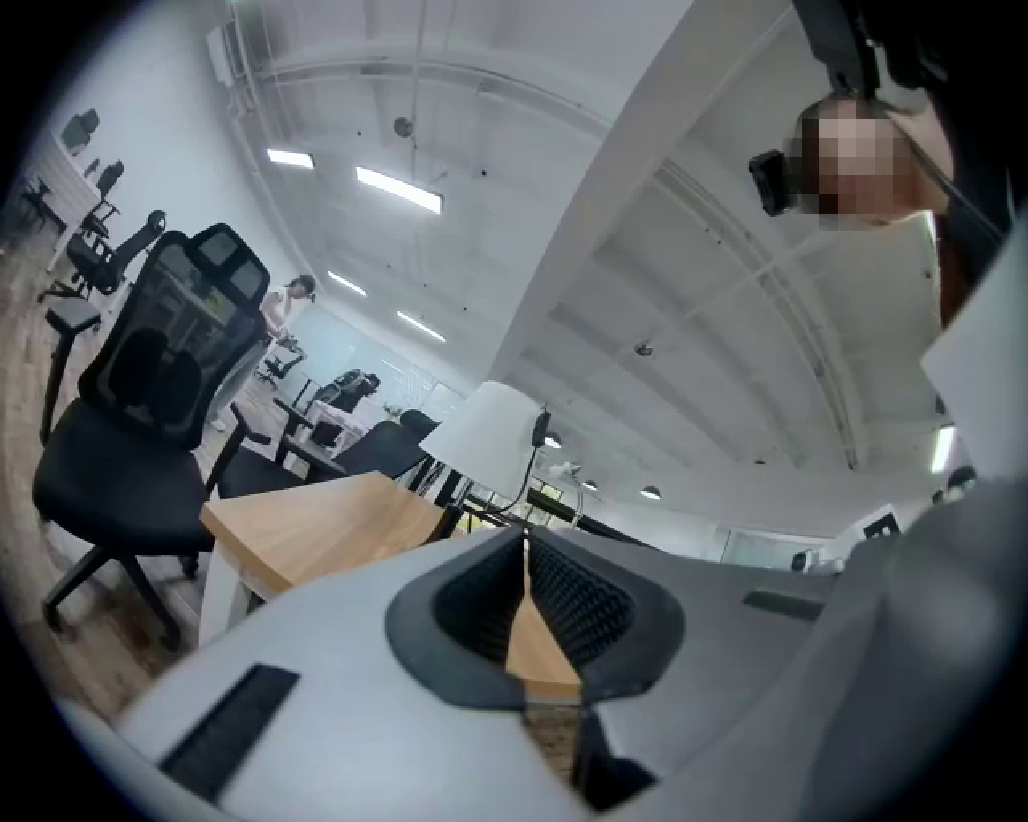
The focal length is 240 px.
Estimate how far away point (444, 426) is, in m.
0.401
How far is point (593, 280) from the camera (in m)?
2.728
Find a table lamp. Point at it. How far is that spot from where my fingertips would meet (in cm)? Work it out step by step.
Where the fingertips would meet: pixel (533, 521), depth ≈ 11.0 cm
Table lamp: pixel (490, 447), depth ≈ 36.9 cm
Ahead = object depth − fingertip depth = 36.9 − 11.0 = 25.9 cm
Right of the fingertips ≈ -4.8 cm
Down from the fingertips ≈ 0.5 cm
Distance = √(ahead² + right² + down²) = √(25.9² + (-4.8)² + 0.5²) = 26.3 cm
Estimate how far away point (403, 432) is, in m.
1.247
